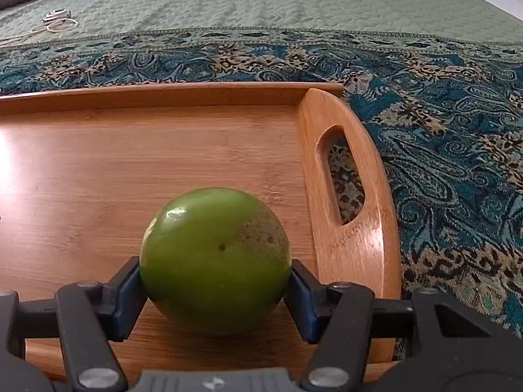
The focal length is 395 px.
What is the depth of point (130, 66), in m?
0.440
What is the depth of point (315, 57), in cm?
42.8
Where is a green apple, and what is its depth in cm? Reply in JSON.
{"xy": [216, 259], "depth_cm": 11.3}
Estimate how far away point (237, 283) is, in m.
0.112
